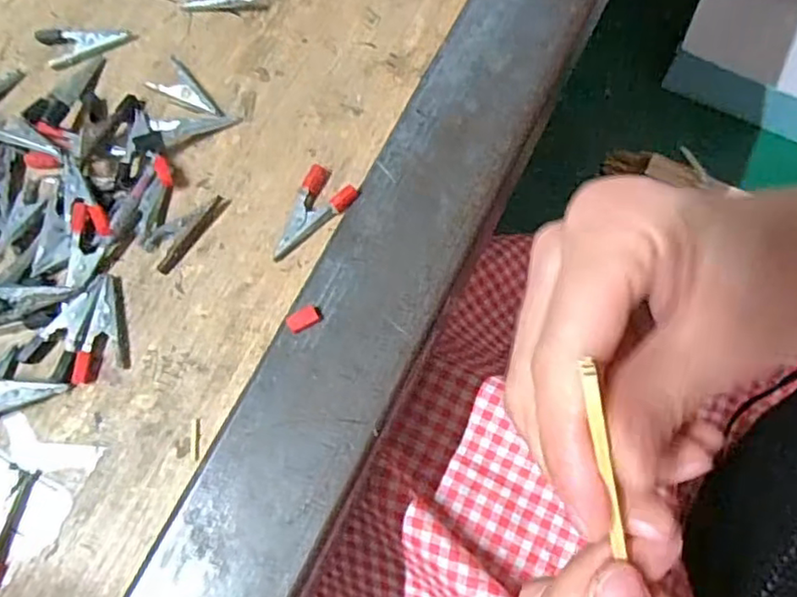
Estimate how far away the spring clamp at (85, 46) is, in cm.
31.8
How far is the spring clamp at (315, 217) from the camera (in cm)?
28.1
